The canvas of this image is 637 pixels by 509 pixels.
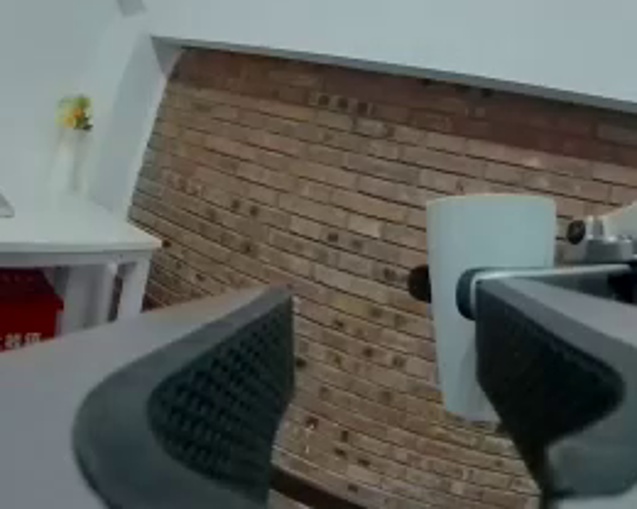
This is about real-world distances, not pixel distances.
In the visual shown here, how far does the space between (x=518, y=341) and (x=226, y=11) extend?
4.362 feet

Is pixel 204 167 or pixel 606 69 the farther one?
pixel 204 167

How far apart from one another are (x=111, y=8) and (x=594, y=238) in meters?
1.633

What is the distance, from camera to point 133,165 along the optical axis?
141.8 centimetres

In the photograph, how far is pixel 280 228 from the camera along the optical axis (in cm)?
120.2

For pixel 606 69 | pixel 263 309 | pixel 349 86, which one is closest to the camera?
pixel 263 309

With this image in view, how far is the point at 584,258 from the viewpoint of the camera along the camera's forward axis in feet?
0.695

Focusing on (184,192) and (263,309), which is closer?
(263,309)

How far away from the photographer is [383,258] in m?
1.081

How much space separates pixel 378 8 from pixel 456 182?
554mm

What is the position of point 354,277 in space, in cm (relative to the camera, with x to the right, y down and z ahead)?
(10.2, 7.0, 112.2)

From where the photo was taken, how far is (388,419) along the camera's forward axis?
1.127 meters

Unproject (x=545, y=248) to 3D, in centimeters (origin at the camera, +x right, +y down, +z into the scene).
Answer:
(12.9, 0.4, 19.4)

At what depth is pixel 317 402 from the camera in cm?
121.0

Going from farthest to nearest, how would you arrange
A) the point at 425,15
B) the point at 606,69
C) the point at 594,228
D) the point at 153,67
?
the point at 153,67 > the point at 425,15 > the point at 606,69 > the point at 594,228

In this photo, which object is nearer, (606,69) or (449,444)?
(606,69)

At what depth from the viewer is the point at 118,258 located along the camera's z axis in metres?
1.041

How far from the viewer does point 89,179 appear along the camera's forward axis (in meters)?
1.288

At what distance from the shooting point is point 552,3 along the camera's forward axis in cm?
68.0

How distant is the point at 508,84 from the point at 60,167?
57.65 inches

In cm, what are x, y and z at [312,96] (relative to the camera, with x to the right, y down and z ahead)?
(-3.1, -49.8, 111.9)

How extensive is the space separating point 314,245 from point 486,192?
1.743ft

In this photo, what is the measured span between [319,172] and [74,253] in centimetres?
70.4
